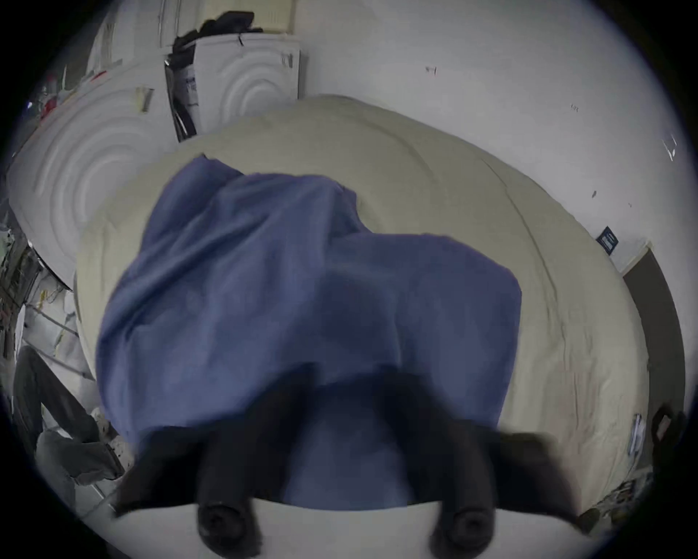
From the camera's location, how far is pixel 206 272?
0.16m

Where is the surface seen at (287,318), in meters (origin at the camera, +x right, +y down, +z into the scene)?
(-0.046, 0.028, 0.146)

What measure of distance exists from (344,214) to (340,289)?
0.302 ft

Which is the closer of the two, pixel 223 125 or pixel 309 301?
pixel 309 301

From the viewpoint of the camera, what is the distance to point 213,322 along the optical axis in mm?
137

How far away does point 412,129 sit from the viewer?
509mm

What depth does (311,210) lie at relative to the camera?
7.52 inches

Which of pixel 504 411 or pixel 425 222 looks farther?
pixel 425 222

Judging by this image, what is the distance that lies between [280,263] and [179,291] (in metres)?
0.10

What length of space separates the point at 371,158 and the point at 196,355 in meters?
0.36

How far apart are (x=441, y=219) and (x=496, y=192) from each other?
0.819 feet

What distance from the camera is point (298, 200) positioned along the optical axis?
0.639 feet

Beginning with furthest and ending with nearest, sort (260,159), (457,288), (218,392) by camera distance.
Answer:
1. (260,159)
2. (457,288)
3. (218,392)

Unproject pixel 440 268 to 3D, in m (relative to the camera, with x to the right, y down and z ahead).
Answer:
(0.085, -0.011, 0.182)

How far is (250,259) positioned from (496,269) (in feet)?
0.83

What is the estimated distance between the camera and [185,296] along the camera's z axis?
0.471 ft

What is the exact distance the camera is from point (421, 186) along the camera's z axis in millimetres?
280

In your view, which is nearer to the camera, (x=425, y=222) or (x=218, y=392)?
(x=218, y=392)

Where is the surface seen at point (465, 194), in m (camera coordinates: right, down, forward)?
(0.197, -0.146, 0.294)

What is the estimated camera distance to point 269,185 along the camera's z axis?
0.688ft

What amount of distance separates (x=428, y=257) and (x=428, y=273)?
0.065 ft

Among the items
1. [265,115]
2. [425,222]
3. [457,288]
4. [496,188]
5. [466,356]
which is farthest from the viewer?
[265,115]

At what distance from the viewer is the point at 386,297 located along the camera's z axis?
0.538 ft
